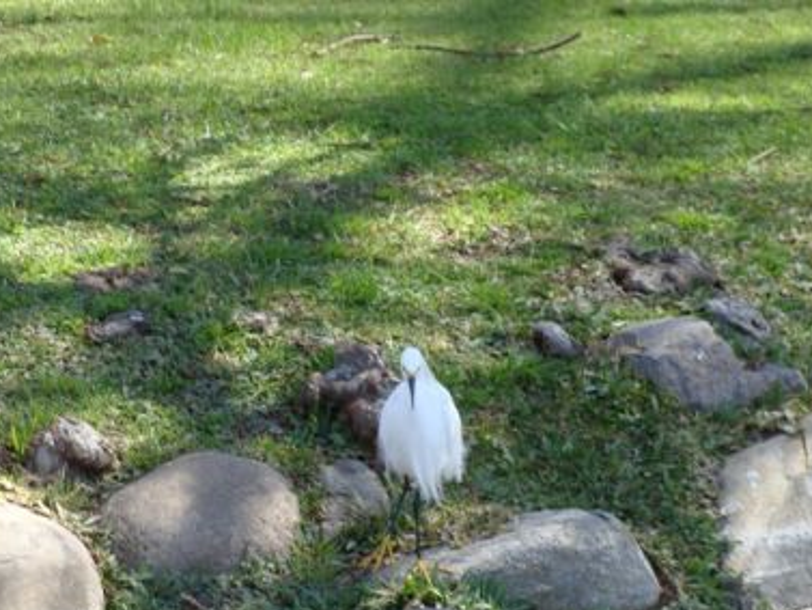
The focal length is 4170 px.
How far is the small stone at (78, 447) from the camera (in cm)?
1612.8
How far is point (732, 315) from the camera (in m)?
18.963
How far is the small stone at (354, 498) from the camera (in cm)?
1641.8
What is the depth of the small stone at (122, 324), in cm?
1819.4
